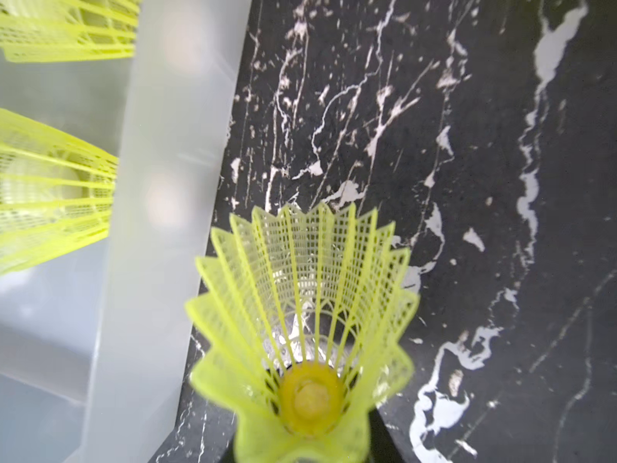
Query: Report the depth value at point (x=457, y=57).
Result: Approx. 11.0cm.
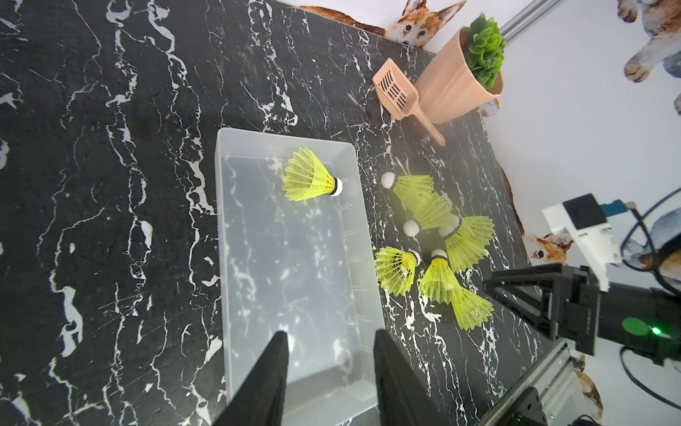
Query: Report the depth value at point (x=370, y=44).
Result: Approx. 49.2cm.
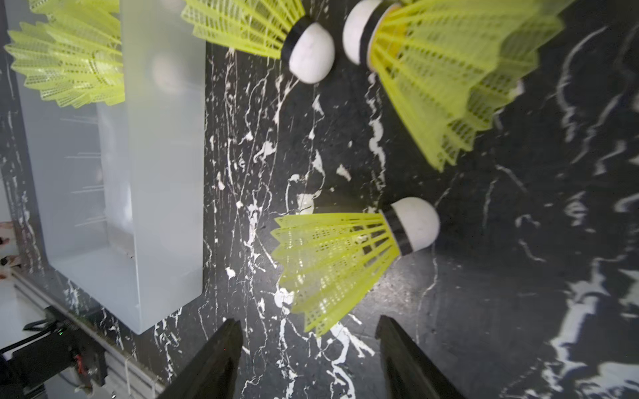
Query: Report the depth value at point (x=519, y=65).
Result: Approx. 9.9cm.
